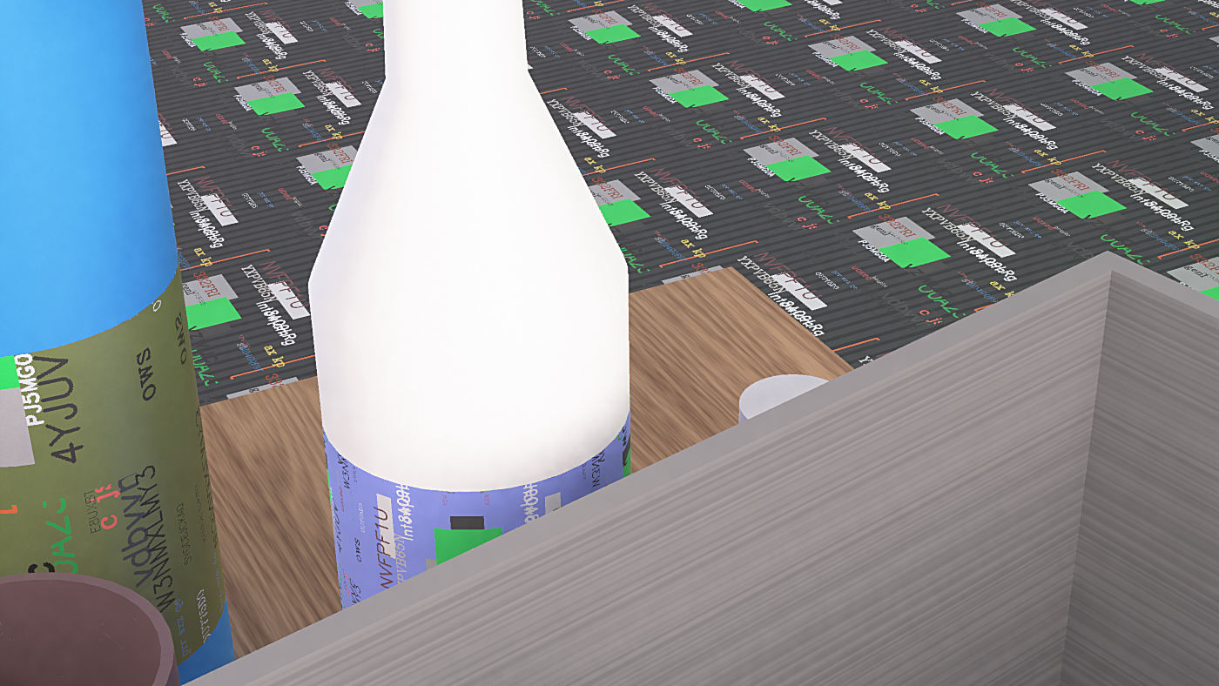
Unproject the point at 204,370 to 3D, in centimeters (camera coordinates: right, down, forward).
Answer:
(-40.5, 2.7, 201.2)

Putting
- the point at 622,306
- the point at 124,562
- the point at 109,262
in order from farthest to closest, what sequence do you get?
the point at 124,562
the point at 109,262
the point at 622,306

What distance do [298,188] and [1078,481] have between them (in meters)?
1.900

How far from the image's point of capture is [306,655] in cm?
38.4

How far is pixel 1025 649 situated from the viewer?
21.99 inches

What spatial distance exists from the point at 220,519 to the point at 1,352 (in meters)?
0.214

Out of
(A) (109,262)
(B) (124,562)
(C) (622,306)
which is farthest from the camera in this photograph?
(B) (124,562)

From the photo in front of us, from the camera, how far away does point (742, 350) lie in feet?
2.658

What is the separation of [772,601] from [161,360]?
182mm

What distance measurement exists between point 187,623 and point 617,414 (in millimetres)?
172

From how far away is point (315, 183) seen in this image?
2.374m

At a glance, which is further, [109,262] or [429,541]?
[109,262]

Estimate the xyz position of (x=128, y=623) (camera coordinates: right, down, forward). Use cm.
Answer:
(-12.0, 7.0, 50.5)

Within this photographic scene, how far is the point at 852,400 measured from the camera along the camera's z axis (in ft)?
1.518

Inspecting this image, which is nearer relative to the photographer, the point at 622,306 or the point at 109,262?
the point at 622,306

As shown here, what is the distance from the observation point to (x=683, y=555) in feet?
1.462

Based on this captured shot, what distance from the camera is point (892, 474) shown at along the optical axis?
48.5cm

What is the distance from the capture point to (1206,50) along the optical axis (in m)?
2.678

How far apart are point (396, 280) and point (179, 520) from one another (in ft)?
0.507

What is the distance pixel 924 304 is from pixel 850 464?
1.656m

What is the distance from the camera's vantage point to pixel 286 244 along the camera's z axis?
88.30 inches

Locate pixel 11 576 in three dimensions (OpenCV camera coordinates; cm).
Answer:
(-15.1, 5.9, 50.8)

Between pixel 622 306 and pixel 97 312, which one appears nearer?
pixel 622 306
